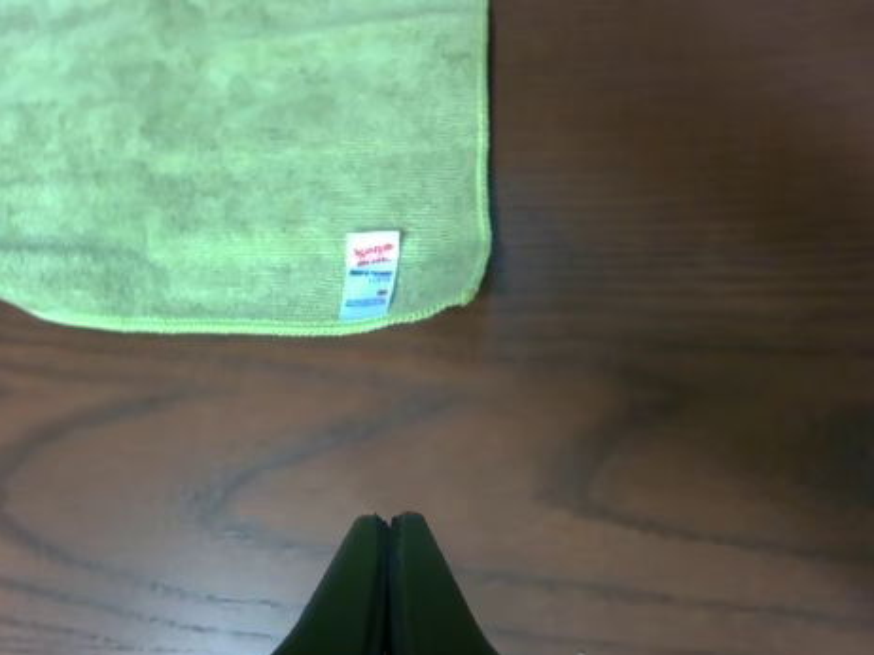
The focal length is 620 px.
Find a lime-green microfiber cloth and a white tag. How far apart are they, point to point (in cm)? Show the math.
Lime-green microfiber cloth: pixel (129, 158), depth ~ 27.3 cm
White tag: pixel (373, 247), depth ~ 24.6 cm
Difference in the image plane ~ 11.8 cm
Depth difference = 27.3 - 24.6 = 2.7 cm
Distance = sqrt(difference in the image plane**2 + depth difference**2) = sqrt(11.8**2 + 2.7**2) = 12.1 cm
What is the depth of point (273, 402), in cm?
24.4
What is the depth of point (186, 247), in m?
0.259
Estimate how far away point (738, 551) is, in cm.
21.0
